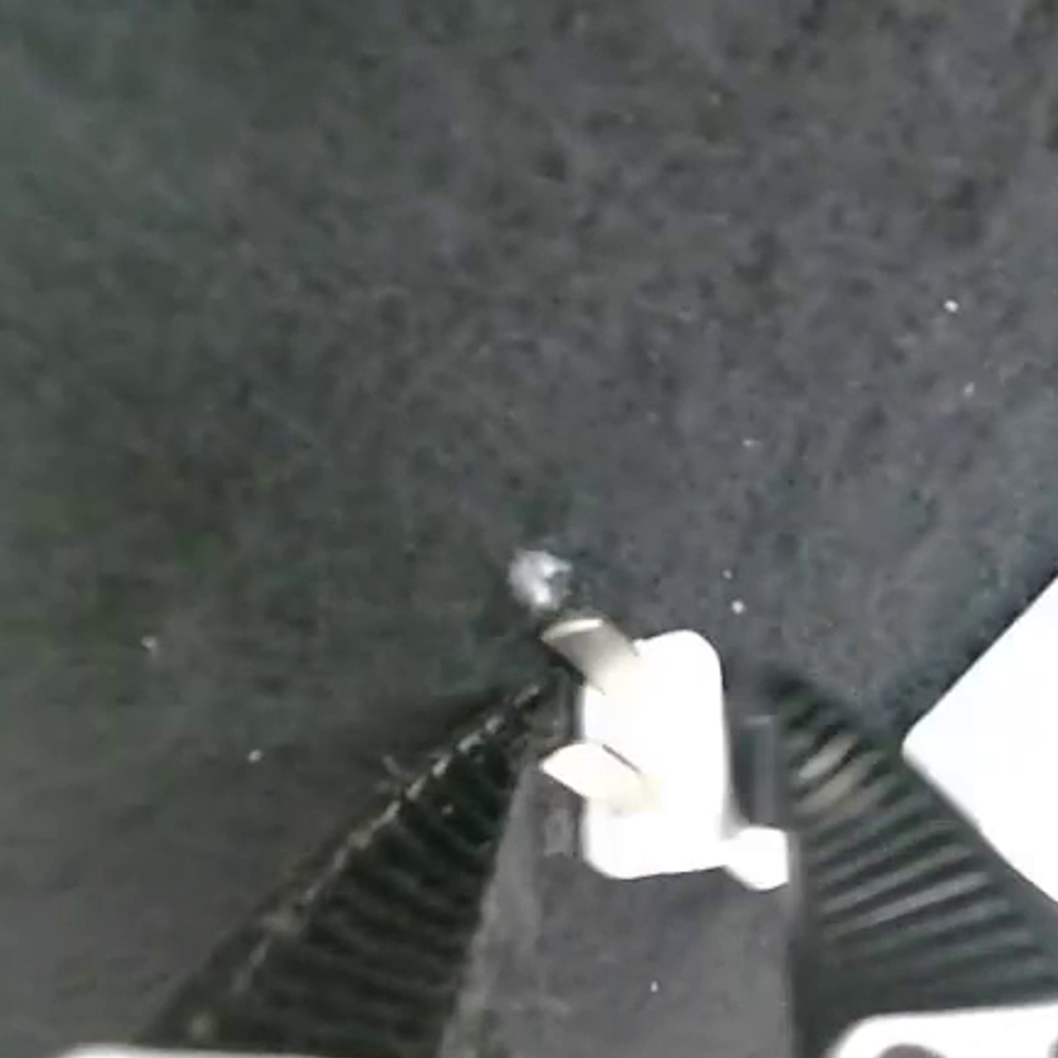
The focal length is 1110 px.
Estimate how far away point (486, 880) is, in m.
0.098
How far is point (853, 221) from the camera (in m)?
0.106
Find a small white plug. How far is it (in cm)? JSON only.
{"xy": [655, 775], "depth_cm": 11.8}
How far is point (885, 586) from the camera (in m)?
0.137
